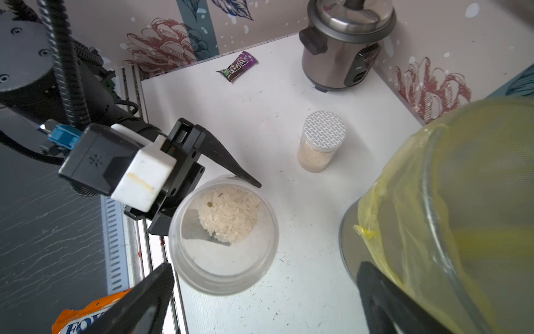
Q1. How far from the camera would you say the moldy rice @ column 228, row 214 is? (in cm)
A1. I'd say 18.7 cm.

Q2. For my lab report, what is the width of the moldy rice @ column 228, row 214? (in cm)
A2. About 5.8 cm.

